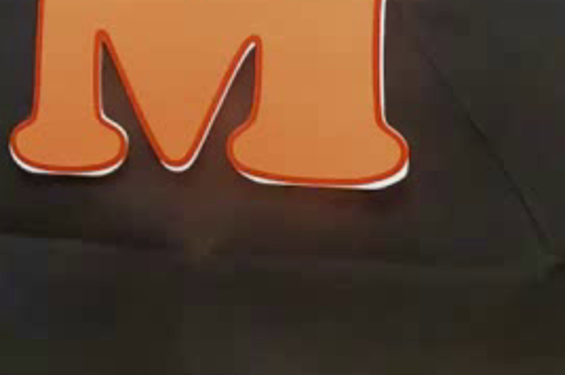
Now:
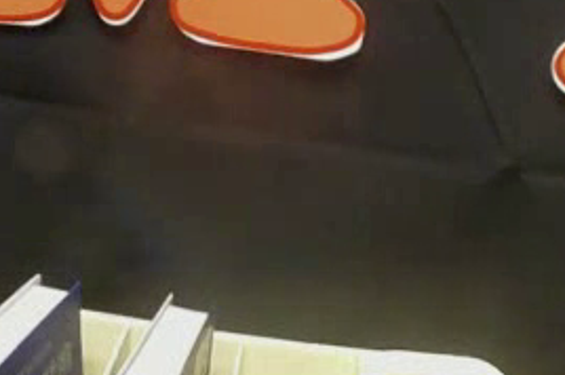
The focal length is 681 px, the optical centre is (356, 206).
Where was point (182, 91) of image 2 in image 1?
[245, 225]
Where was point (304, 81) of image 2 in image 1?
[357, 206]
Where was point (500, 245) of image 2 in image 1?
[558, 333]
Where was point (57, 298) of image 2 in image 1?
out of view
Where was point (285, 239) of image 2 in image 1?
[358, 347]
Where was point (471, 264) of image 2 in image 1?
[533, 353]
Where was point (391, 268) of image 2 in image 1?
[459, 365]
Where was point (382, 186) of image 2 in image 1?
[442, 292]
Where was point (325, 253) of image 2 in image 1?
[397, 357]
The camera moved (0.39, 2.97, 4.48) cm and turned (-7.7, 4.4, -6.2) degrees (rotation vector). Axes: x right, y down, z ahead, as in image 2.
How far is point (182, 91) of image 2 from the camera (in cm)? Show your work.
Match in image 1: (245, 225)
Lens distortion: too large to triangulate
Depth ≈ 52.2 cm
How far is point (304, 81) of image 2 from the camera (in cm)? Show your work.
Match in image 1: (357, 206)
Lens distortion: too large to triangulate
Depth ≈ 51.6 cm
